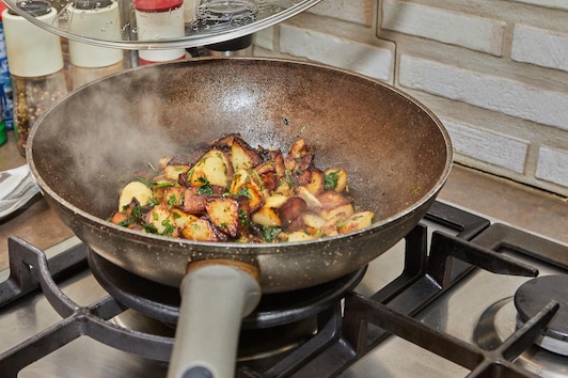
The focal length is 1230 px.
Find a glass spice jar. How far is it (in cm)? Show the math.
Position in the image: (32, 65)
Endpoints: (25, 154), (32, 0)
Size in the image = sqrt((32 - 25)**2 + (154 - 0)**2) = 154 px
Real size ~ 14.3 cm
Depth = focal length * real size / size in the image = 1230 * 14.3 / 154 = 114.2 cm
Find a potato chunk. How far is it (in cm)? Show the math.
Position in the image: (211, 170)
Endpoints: (188, 180), (230, 161)
Size in the image = sqrt((230 - 188)**2 + (180 - 161)**2) = 46 px
Real size ~ 3.6 cm
Depth = focal length * real size / size in the image = 1230 * 3.6 / 46 = 96.3 cm
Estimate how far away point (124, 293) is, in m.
0.844
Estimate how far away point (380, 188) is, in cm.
97.2
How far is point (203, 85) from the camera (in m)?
1.035
